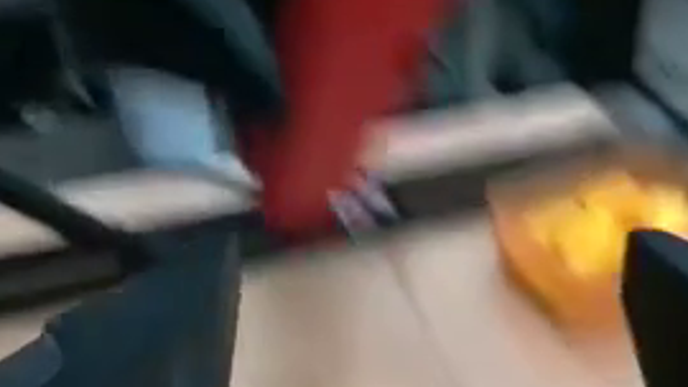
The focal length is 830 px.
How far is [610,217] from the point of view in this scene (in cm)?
69.0

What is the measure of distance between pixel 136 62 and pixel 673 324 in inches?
6.54

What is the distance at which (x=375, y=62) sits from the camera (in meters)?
0.17

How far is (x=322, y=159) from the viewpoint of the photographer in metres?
0.19

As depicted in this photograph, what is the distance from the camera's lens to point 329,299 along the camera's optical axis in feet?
2.28

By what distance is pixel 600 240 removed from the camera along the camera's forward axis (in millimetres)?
666

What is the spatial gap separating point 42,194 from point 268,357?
0.23 m

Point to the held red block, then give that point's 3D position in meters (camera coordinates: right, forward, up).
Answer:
(350, 44), at (0.001, 0.167, 0.031)

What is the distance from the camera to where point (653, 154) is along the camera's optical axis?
0.77 m

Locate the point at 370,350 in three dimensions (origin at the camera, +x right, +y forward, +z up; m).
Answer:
(0.021, 0.642, -0.119)

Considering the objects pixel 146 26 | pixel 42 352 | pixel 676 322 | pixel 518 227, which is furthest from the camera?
pixel 518 227

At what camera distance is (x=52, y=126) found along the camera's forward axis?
269.9 cm

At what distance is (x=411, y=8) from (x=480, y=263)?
57.9 centimetres

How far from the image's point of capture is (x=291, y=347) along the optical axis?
2.130ft

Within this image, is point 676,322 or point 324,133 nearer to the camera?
point 676,322

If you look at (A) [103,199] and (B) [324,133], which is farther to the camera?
(A) [103,199]

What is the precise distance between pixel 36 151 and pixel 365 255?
2072 mm

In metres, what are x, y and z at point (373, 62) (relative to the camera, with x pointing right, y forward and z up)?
(0.006, 0.173, 0.028)
